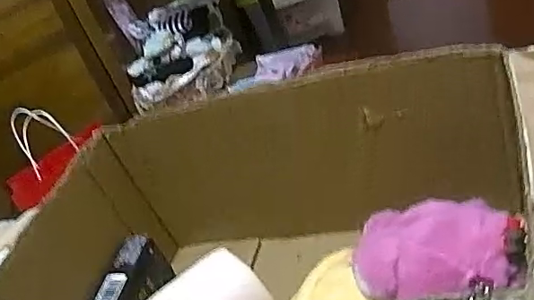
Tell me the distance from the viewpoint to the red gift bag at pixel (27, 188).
955 mm
